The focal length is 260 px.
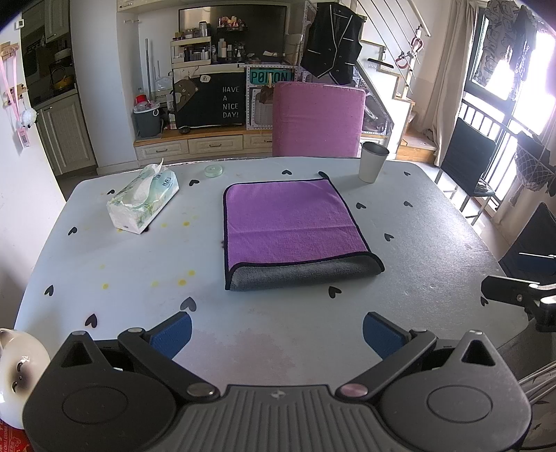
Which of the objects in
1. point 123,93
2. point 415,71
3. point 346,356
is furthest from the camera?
point 415,71

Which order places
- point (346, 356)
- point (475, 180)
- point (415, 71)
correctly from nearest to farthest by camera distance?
point (346, 356), point (475, 180), point (415, 71)

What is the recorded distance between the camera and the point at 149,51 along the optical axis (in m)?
1.62

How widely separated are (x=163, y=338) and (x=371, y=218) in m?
0.58

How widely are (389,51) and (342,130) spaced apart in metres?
0.91

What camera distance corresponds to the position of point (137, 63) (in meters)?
1.62

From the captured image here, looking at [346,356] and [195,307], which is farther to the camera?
[195,307]

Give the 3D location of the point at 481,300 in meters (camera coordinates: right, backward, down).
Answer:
(0.465, -0.446, 0.108)

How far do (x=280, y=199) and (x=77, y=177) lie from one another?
2453mm

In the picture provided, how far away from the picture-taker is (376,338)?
122 mm

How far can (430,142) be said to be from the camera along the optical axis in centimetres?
249.2

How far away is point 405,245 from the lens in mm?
543

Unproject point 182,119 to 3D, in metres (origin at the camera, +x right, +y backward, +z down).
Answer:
(-0.812, -1.918, -1.153)

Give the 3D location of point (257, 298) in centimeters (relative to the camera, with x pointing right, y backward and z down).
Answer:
(-3.2, -43.4, 7.7)

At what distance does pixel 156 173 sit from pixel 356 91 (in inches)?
71.89

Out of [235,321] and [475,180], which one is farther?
[475,180]

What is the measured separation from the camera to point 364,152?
2.100 ft

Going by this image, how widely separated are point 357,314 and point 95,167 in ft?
8.55

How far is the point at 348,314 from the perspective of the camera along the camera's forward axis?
0.42 meters

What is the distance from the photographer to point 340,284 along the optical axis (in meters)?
0.46

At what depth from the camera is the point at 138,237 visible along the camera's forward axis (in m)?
0.51

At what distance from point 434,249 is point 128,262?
68.2 centimetres

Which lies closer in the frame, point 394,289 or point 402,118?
point 394,289
